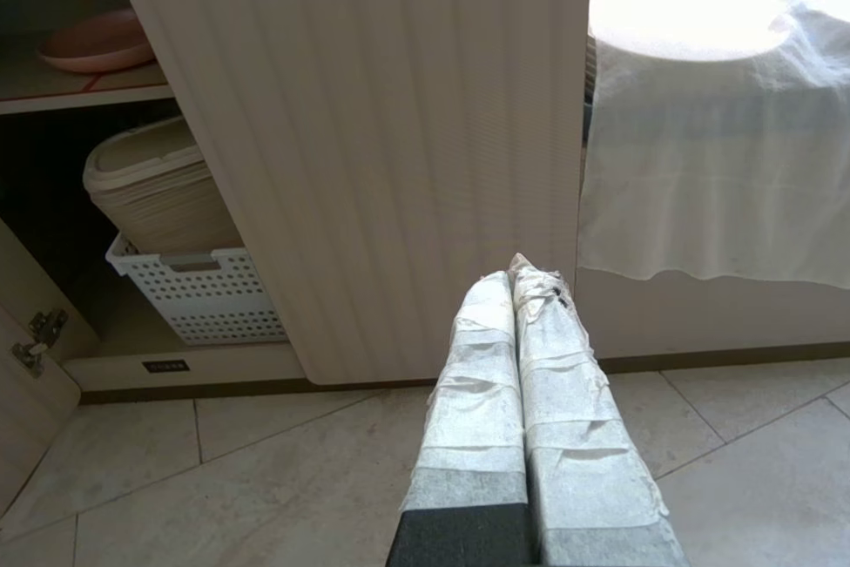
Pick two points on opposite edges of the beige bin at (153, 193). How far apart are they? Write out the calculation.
Physical size ≈ 17.9 cm
Edge pixels: (125, 132), (181, 252)
Size in pixels = √((181 - 125)² + (252 - 132)²) = 132 px
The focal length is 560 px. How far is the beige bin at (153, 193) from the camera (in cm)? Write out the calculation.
Distance from the camera = focal length · physical size / size in pixels = 560 · 17.9 / 132 = 75.9 cm
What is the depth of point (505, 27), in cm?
51.3
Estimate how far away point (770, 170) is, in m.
0.626
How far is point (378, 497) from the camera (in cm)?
79.2
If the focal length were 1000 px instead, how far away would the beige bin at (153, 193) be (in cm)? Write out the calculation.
Distance from the camera = focal length · physical size / size in pixels = 1000 · 17.9 / 132 = 135.6 cm
